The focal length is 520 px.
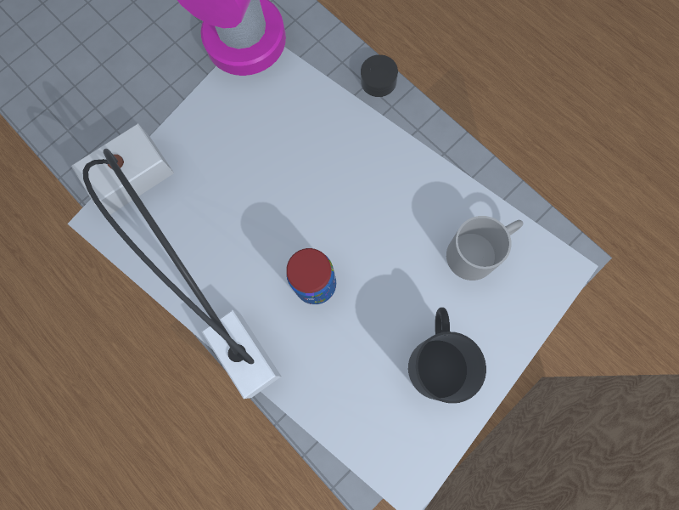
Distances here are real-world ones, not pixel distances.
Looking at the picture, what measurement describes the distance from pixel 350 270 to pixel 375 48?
1328 mm

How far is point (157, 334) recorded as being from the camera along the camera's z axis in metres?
1.64

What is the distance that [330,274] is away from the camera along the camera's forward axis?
0.67 metres

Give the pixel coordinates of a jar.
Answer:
(311, 275)

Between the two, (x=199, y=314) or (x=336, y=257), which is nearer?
(x=199, y=314)

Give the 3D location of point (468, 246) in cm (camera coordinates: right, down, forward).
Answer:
(19.2, -1.2, 76.7)

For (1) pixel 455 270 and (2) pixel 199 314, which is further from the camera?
(1) pixel 455 270

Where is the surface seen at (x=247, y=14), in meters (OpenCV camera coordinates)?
(-0.136, -0.356, 0.764)

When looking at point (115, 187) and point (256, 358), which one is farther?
point (115, 187)

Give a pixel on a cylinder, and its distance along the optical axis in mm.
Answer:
(378, 76), 816 mm

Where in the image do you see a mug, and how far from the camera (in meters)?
(447, 365), 0.728 meters

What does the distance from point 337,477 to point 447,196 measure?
436 mm

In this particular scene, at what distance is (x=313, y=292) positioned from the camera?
2.204 ft

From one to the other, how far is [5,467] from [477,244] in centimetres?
159.9

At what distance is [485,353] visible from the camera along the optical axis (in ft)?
2.41

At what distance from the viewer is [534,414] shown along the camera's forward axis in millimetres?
1335

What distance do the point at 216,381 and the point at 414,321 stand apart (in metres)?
1.02

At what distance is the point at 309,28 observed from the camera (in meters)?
0.87

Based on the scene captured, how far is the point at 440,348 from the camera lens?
734 mm

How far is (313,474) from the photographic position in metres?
1.52
